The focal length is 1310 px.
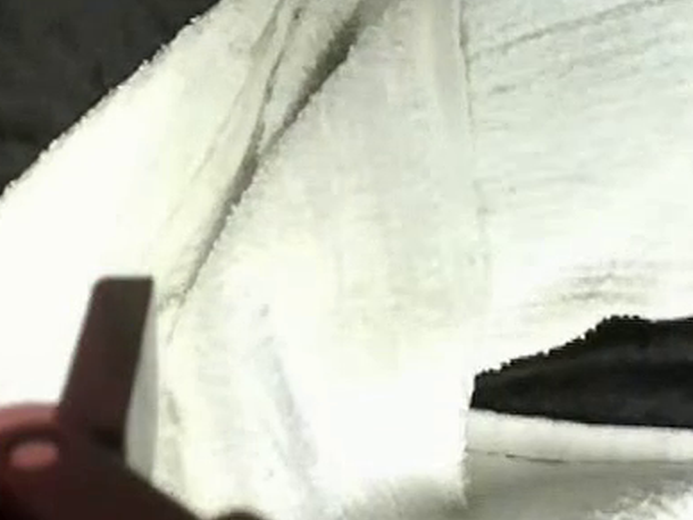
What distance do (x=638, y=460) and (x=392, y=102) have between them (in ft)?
0.525

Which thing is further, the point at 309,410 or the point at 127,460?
the point at 309,410

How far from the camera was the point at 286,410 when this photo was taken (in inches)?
14.54

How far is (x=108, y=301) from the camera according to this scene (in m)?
0.147

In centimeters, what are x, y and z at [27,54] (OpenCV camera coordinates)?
(-8.6, -5.5, 34.5)

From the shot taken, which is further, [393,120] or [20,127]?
[20,127]

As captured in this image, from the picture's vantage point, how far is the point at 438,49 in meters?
0.308

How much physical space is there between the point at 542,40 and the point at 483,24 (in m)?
0.016

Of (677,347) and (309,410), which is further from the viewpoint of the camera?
(677,347)

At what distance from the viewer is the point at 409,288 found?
35.3 cm

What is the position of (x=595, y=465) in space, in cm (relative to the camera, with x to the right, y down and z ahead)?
(7.6, 6.2, 41.6)

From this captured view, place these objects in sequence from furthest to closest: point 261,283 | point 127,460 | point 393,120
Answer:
point 261,283, point 393,120, point 127,460

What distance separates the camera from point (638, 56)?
0.328 meters

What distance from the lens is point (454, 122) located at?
1.059ft

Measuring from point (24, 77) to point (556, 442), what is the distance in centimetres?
19.6

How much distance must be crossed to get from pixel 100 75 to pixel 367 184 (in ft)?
0.263

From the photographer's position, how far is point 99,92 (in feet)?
1.154

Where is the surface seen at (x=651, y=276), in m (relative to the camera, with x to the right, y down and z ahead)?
(0.083, 0.004, 0.369)

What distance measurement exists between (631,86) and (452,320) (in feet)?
0.263

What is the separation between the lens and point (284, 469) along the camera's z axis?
14.80 inches

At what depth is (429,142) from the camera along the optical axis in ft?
1.067

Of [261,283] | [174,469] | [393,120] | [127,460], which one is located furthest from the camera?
[174,469]

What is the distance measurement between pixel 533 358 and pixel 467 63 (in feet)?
0.382
